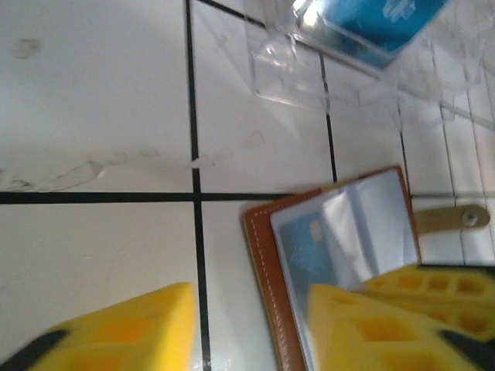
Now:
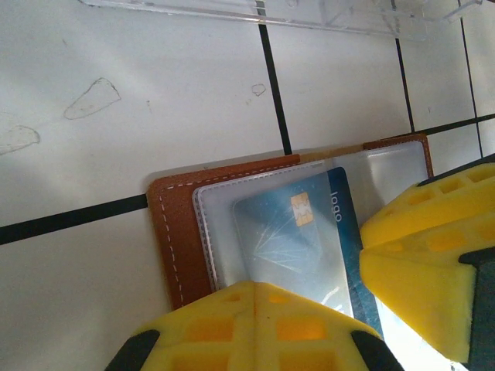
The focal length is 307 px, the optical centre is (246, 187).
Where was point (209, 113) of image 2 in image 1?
[299, 157]
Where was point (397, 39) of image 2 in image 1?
[401, 133]
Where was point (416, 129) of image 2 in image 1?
[411, 192]
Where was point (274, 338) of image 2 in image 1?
on the gripper
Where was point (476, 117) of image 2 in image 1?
[454, 193]
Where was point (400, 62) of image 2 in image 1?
[402, 147]
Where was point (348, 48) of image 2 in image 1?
[371, 134]
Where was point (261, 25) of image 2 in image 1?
[327, 115]
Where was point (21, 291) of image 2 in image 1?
[216, 224]
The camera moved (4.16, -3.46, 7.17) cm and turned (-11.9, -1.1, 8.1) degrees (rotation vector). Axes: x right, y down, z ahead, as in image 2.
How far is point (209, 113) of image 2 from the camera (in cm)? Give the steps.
Match in image 1: (299, 157)
Lens distortion: small
With the camera's turn undone = (299, 157) rotated by (11.9, 1.1, -8.1) degrees = (298, 82)
Parallax in x = 298 - 209 = 89 px
Pixels from centre = 298 - 246 = 52 px
Depth = (focal length * move right - pixels from centre * move ahead) / parallax = (307 * 4.16 - 52 * 7.17) / 89 = (1277.12 - 372.84) / 89 = 904.28 / 89 = 10.2 cm
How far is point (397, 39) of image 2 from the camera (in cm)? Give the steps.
Match in image 1: (401, 133)
Lens distortion: small
With the camera's turn undone = (401, 133) rotated by (11.9, 1.1, -8.1) degrees = (405, 39)
Parallax in x = 405 - 397 = 8 px, too small to triangulate
Depth ~ 17.1 cm
